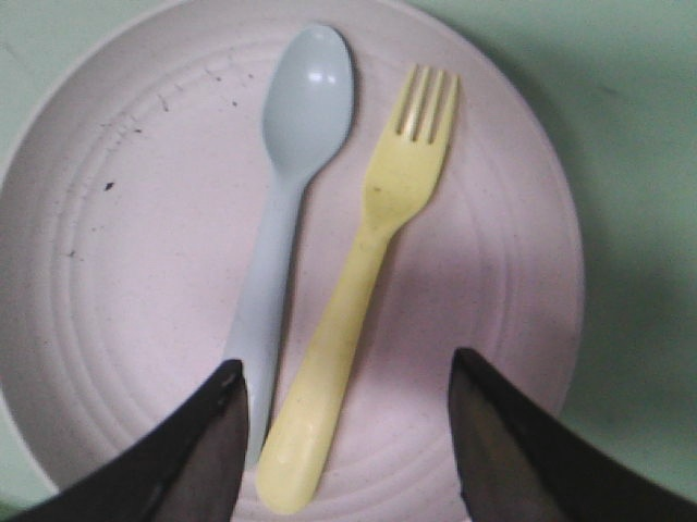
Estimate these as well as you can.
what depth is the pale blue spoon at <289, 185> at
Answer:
About 19.1 centimetres
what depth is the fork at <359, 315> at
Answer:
About 18.6 centimetres
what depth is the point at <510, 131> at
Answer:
About 17.5 centimetres
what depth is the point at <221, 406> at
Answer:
About 9.2 centimetres
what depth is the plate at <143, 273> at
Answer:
About 20.3 centimetres
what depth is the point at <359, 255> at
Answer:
About 18.9 centimetres
